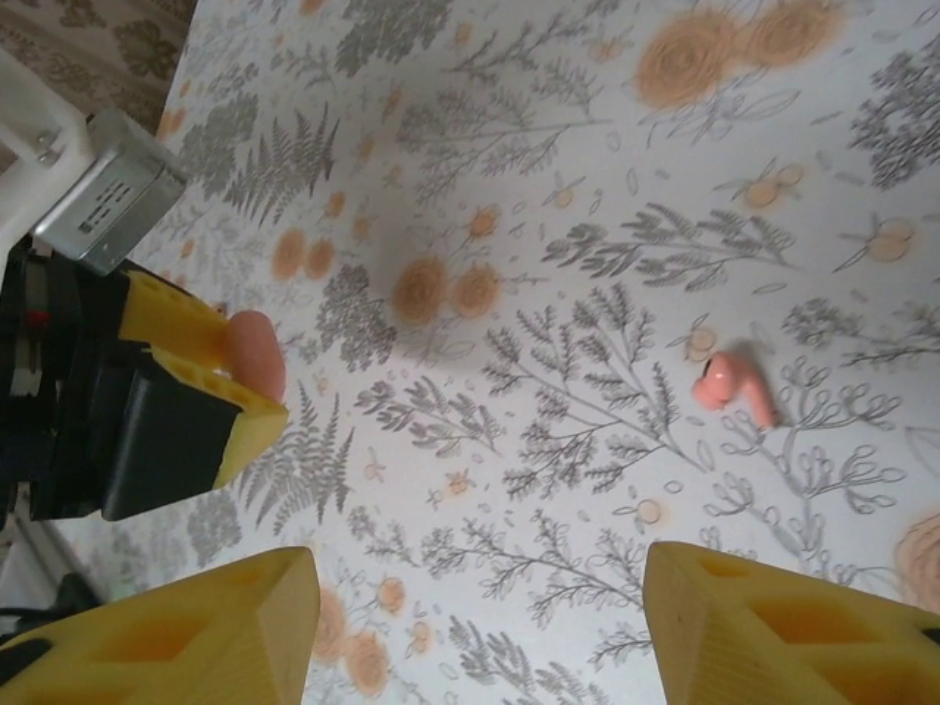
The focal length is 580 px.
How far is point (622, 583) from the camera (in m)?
0.22
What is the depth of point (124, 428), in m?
0.18
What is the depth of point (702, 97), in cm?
24.2
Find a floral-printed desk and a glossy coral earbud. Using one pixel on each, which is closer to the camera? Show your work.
Floral-printed desk: pixel (483, 190), depth ≈ 31.1 cm
Glossy coral earbud: pixel (729, 385), depth ≈ 20.1 cm
Depths: 20.1 < 31.1
Closer: glossy coral earbud
